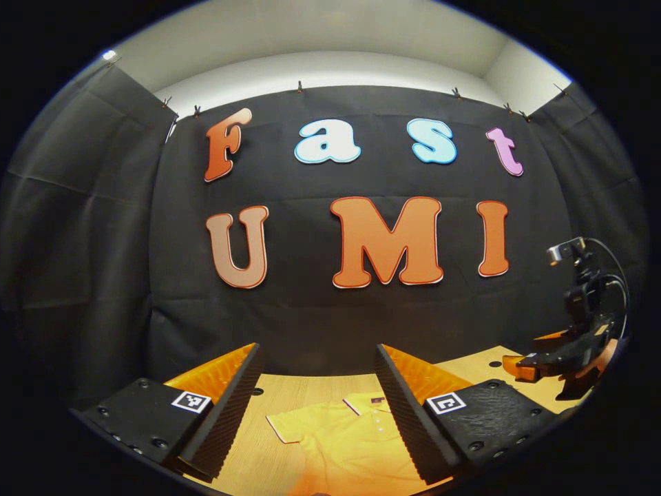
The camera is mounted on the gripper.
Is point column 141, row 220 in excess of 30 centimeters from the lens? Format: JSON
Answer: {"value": true}
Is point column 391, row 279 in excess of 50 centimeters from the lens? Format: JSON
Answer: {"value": true}
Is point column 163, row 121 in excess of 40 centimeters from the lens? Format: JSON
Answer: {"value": true}
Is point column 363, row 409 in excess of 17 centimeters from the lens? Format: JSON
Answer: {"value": true}
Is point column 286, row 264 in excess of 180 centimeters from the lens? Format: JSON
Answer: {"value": false}
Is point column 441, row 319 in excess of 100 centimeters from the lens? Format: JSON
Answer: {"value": false}
